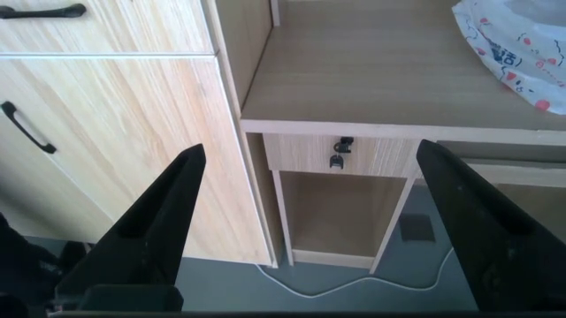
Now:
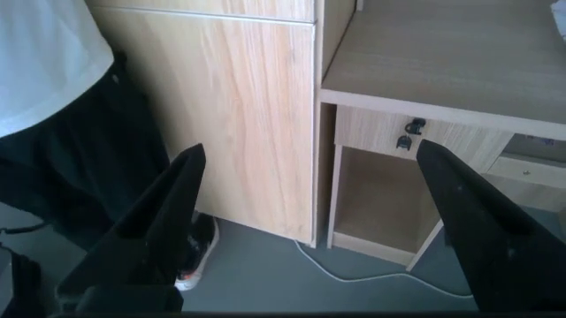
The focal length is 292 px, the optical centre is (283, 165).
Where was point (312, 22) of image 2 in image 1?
[213, 54]
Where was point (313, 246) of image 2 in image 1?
[275, 267]
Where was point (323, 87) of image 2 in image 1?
[243, 116]
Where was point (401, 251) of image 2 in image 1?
[362, 257]
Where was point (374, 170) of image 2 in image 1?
[325, 177]
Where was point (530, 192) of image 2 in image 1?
hidden
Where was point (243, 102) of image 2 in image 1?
[162, 140]
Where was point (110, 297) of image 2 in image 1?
on the gripper
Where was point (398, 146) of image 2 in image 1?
[331, 165]
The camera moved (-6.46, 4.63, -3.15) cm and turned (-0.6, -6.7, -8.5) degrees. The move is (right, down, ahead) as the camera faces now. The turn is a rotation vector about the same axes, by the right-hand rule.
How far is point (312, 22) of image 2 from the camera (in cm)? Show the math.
Same point in image 1: (213, 54)
Lens distortion: small
With the camera's turn undone = (213, 54) rotated by (0.6, 6.7, 8.5) degrees = (265, 46)
Disparity in x = 265 - 312 = -47 px
Pixels from centre = 265 - 283 = -18 px
Depth = (focal length × move right - pixels from centre × move ahead) / disparity = (292 × (-6.46) - (-18) × (-3.15)) / (-47) = (-1886.32 - 56.7) / (-47) = -1943.02 / (-47) = 41.3 cm
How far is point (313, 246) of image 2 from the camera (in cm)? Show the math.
Same point in image 1: (275, 267)
Lens distortion: small
With the camera's turn undone = (275, 267) rotated by (0.6, 6.7, 8.5) degrees = (294, 264)
Disparity in x = 294 - 313 = -19 px
Pixels from centre = 294 - 283 = 11 px
Depth = (focal length × move right - pixels from centre × move ahead) / disparity = (292 × (-6.46) - 11 × (-3.15)) / (-19) = (-1886.32 - (-34.65)) / (-19) = -1851.67 / (-19) = 97.5 cm
